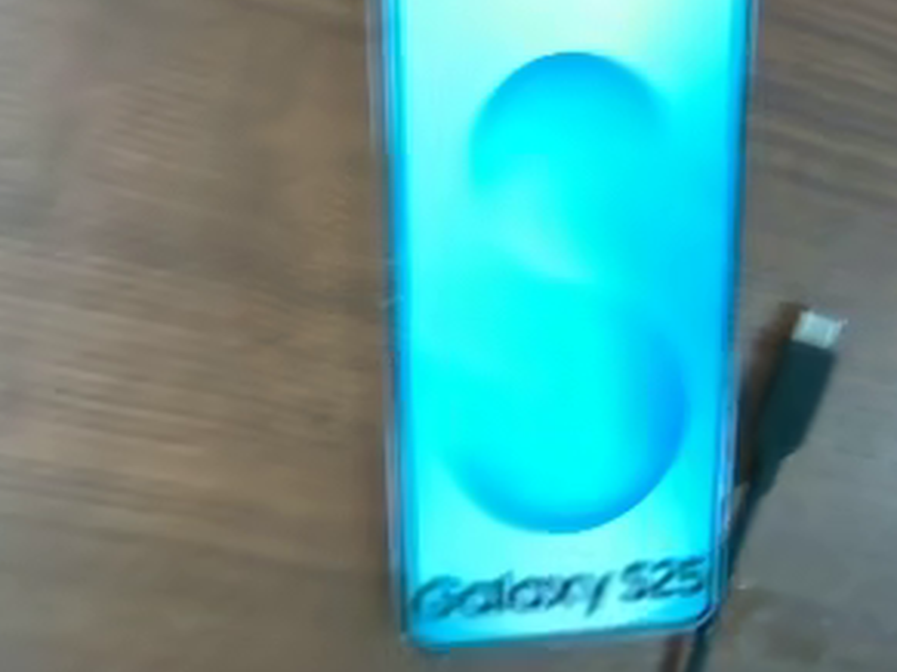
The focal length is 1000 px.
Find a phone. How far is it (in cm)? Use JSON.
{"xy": [562, 7], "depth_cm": 18.1}
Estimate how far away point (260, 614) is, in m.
0.209
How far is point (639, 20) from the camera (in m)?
0.184
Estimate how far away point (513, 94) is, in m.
0.184
